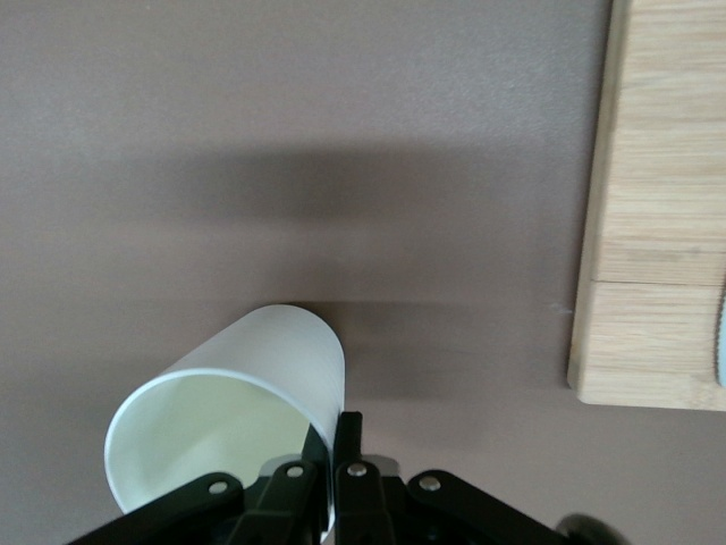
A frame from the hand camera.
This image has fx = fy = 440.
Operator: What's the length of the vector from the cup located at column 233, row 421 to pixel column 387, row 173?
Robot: 12.6 centimeters
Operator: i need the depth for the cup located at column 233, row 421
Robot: 19.1 centimeters
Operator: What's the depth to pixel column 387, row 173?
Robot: 18.0 centimeters
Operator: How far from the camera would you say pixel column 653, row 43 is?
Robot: 14.7 centimeters
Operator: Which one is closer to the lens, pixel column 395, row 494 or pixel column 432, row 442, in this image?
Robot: Pixel column 395, row 494
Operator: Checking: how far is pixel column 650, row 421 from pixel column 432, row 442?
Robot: 9.9 centimeters
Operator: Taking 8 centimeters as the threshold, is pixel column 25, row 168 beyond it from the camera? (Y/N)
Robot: Y
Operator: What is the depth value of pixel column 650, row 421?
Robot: 19.8 centimeters
